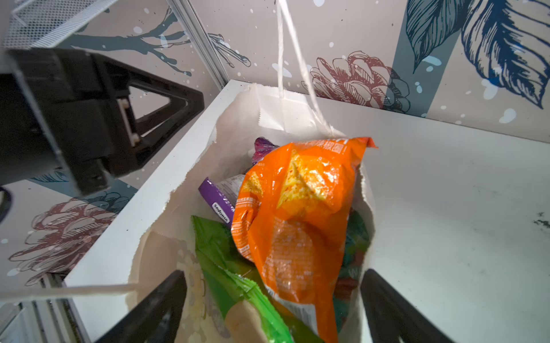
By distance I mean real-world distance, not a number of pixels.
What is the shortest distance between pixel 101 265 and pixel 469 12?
84.4 centimetres

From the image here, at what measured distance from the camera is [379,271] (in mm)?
305

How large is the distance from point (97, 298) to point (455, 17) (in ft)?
2.735

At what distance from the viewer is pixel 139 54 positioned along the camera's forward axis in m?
0.516

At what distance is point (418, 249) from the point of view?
0.996ft

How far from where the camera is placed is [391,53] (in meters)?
0.371

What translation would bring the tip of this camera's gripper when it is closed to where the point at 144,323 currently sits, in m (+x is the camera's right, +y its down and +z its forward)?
(-0.043, -0.001, -0.029)

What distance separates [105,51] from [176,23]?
20.3cm

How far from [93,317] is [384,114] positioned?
2.485ft

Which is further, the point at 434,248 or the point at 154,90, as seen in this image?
the point at 434,248

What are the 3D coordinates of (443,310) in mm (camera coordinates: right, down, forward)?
(232, 183, 263)

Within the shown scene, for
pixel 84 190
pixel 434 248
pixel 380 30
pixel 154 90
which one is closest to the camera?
pixel 84 190

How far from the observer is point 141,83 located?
125 millimetres

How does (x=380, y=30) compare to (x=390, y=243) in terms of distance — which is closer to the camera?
(x=390, y=243)

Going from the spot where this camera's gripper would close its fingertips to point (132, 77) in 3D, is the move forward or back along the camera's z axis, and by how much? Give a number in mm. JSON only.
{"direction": "forward", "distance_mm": 24}

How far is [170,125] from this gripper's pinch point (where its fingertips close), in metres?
0.131

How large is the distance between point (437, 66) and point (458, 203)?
0.229m

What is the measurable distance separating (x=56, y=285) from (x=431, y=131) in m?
0.956

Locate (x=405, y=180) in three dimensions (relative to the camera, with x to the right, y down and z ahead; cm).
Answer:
(24.3, 2.1, 35.8)

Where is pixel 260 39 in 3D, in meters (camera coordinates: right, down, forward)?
(-0.037, -0.323, 0.513)

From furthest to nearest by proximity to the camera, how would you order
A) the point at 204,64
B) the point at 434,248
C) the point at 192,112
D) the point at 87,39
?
the point at 204,64, the point at 87,39, the point at 434,248, the point at 192,112

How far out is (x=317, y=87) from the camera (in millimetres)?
527

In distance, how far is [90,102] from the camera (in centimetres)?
10.4

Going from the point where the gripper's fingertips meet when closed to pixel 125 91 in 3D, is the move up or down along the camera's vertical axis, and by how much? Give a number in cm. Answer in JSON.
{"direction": "up", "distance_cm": 9.5}

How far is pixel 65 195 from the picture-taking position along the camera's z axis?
486 millimetres

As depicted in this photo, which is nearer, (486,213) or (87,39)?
(486,213)

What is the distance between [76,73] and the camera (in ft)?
0.319
